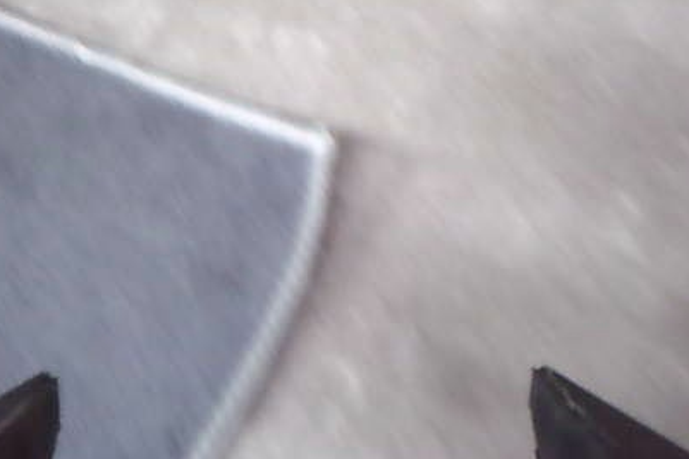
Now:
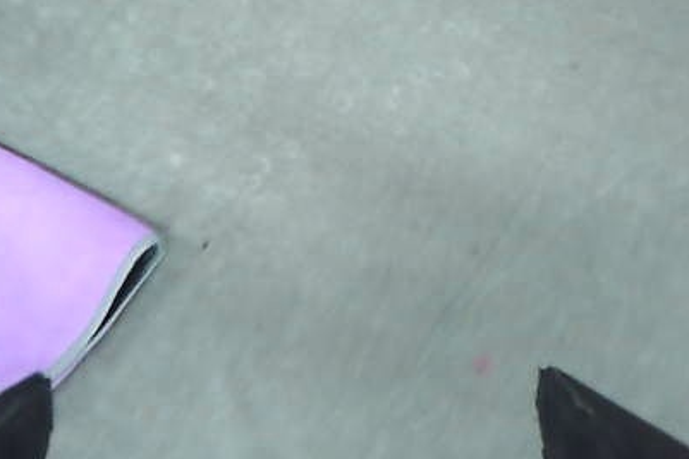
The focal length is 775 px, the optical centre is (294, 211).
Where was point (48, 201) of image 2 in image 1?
out of view
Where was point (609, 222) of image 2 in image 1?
out of view
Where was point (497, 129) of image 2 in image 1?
out of view
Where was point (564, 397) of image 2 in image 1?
on the gripper
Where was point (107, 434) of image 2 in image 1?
out of view
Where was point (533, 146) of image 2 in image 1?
out of view
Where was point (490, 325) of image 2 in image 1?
out of view
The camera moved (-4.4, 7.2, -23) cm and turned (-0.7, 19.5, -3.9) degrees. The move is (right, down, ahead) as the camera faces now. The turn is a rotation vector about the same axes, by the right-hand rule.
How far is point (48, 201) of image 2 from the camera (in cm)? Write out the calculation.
Same point in image 1: out of view, so can't triangulate
Depth ≈ 41.3 cm
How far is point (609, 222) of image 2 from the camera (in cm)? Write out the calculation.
Same point in image 1: out of view, so can't triangulate
Depth ≈ 41.9 cm
